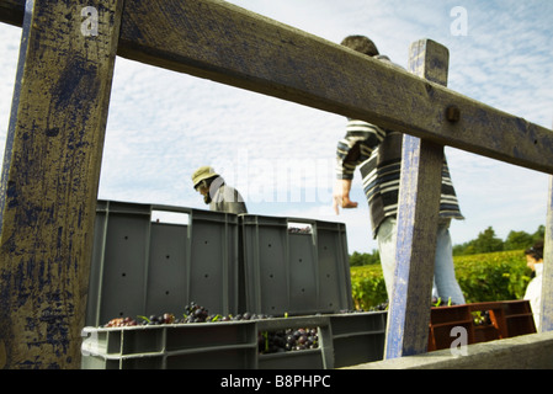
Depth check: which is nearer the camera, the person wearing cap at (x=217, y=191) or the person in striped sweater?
the person in striped sweater
